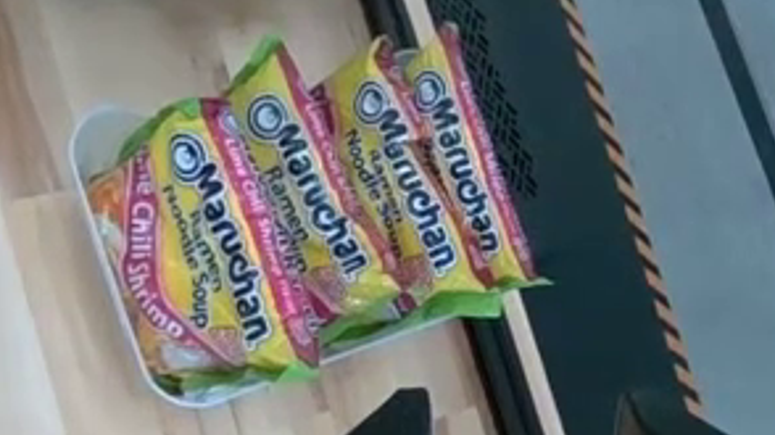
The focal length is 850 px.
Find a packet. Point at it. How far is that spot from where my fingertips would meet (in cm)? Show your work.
Where the fingertips would meet: at (530, 428), depth ≈ 10.9 cm
Packet: at (209, 293), depth ≈ 36.3 cm
Forward = object depth − fingertip depth = 36.3 − 10.9 = 25.4 cm
Right of the fingertips ≈ -11.2 cm
Down from the fingertips ≈ -1.4 cm
Distance = √(forward² + right² + down²) = √(25.4² + (-11.2)² + (-1.4)²) = 27.8 cm
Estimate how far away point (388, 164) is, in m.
0.41
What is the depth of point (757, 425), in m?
1.66
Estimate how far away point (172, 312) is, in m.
0.37
